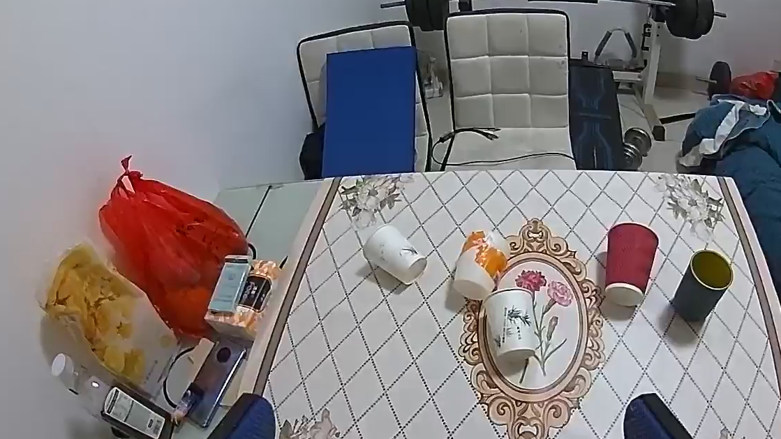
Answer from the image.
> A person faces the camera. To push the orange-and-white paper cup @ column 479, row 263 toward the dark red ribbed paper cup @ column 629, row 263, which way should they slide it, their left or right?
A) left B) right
A) left
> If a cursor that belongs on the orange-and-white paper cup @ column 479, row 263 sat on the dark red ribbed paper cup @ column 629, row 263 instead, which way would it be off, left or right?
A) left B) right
B) right
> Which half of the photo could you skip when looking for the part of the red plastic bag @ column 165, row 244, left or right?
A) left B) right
B) right
